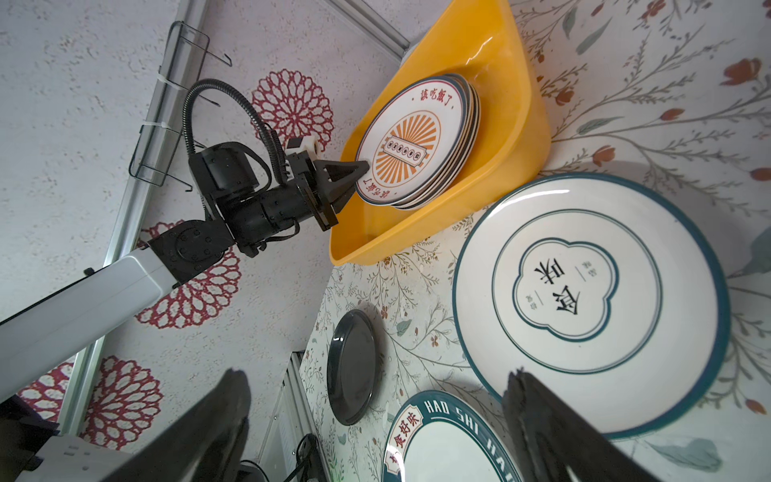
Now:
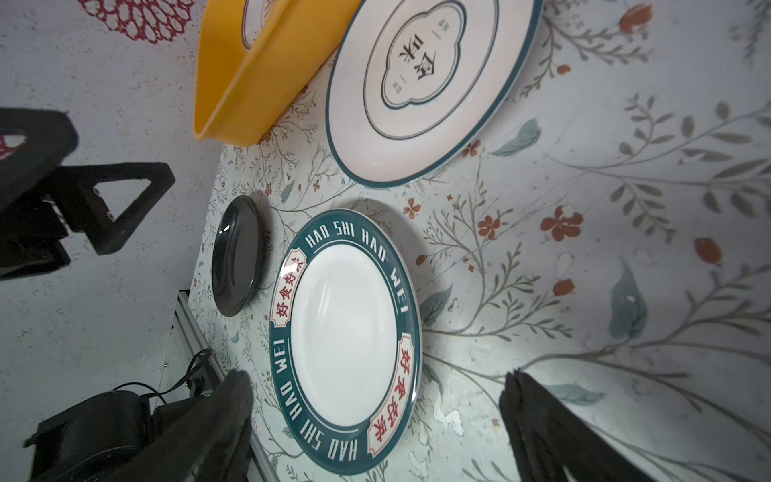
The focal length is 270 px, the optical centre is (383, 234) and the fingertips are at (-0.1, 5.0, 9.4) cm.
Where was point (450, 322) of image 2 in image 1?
out of view
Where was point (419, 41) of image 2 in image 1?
[558, 268]
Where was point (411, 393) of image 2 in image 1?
out of view
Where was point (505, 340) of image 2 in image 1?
out of view
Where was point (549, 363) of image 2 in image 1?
out of view
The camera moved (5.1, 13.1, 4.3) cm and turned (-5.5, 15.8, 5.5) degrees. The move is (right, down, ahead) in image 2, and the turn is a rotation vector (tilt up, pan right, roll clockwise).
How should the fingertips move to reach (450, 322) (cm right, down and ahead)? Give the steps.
Match in image 1: out of view, so can't triangulate
Depth by eye ~ 16.5 cm
Right of the camera ~ 4.1 cm
Down from the camera ~ 5.0 cm
Offset = (right, down, depth) - fingertips = (4.1, 5.0, 16.5) - (-0.1, 5.0, 9.4) = (4.2, 0.0, 7.1) cm
Between the fingers? no
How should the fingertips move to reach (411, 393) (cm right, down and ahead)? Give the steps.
Match in image 1: out of view, so can't triangulate
Depth by eye ~ 15.5 cm
Right of the camera ~ 1.6 cm
Down from the camera ~ 8.6 cm
Offset = (right, down, depth) - fingertips = (1.6, 8.6, 15.5) - (-0.1, 5.0, 9.4) = (1.7, 3.6, 6.1) cm
Between the fingers? no
